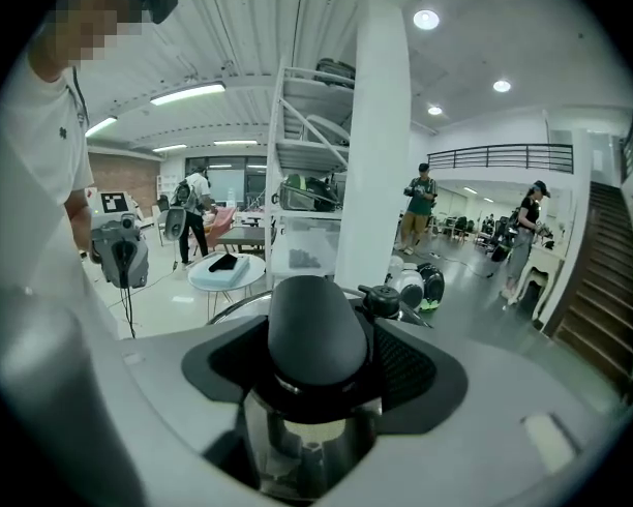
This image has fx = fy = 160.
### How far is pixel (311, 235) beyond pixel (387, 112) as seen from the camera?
0.52m

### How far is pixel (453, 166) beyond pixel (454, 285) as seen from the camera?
2.75m

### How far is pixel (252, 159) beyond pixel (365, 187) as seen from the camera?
4.17m

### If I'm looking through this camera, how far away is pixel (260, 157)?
4.89m

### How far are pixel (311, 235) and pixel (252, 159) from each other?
5.46m

